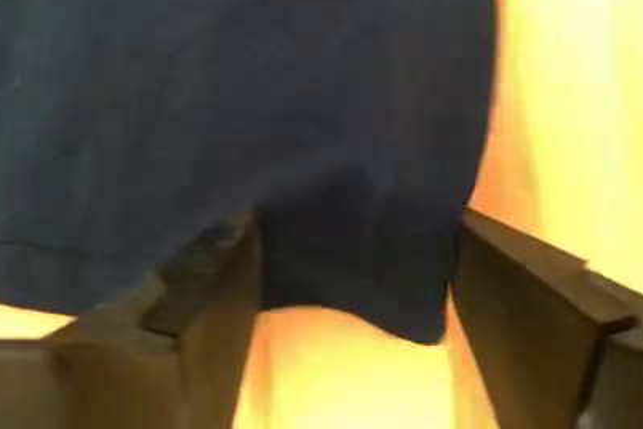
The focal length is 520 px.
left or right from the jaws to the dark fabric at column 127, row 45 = left
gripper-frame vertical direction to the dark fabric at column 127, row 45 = up
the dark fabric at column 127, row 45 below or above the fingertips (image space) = above
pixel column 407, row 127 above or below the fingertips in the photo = above
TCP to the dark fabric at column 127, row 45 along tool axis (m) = 0.03
